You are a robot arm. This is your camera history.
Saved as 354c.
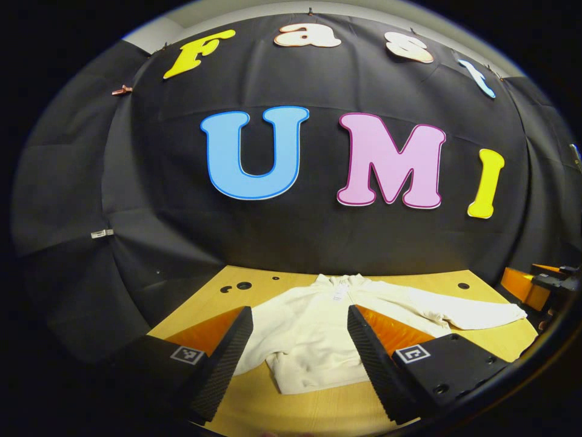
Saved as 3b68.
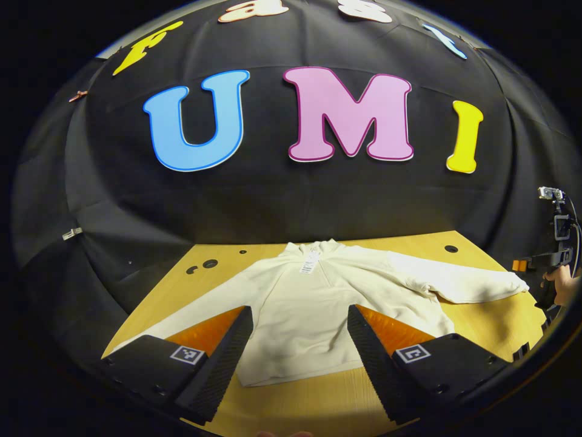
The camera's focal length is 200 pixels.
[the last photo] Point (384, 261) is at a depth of 50.4 cm.
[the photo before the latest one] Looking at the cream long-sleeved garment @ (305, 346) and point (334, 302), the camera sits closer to the cream long-sleeved garment @ (305, 346).
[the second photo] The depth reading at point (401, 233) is 62.8 cm.
